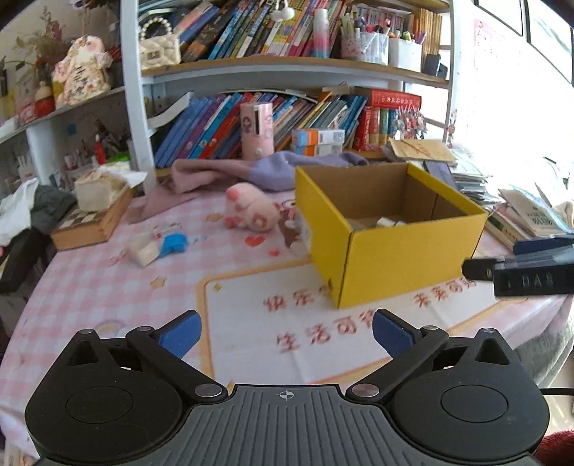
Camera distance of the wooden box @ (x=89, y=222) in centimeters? approximately 43.4 cm
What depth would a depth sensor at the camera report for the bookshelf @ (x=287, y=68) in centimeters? approximately 63.5 cm
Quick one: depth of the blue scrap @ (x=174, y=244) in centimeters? approximately 42.3 cm
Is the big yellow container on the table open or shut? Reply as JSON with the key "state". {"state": "open"}
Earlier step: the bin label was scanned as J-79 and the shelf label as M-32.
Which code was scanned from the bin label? J-79
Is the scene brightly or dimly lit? Brightly lit
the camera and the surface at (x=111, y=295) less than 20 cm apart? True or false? false
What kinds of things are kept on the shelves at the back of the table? Books, pen holders, a handbag
